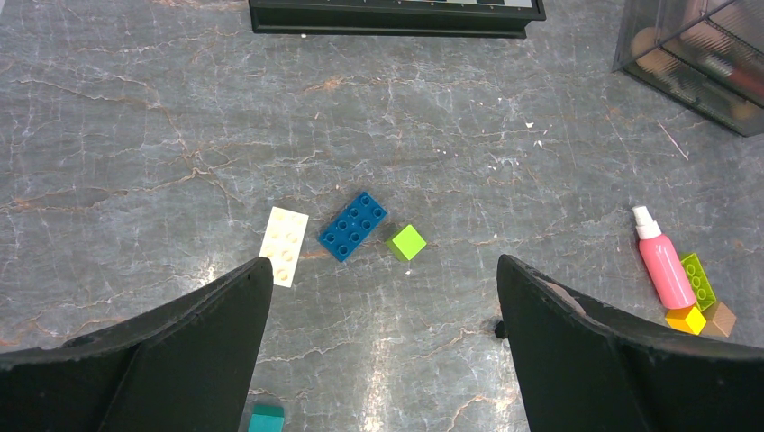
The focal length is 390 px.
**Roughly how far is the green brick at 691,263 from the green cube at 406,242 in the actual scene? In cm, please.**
That's roughly 37.1 cm.

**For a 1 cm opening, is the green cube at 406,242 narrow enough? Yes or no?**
no

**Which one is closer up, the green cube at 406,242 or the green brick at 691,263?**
That would be the green cube.

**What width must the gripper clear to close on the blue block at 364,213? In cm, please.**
My estimate is 3.2 cm.

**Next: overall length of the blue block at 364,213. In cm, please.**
Probably 6.4 cm.

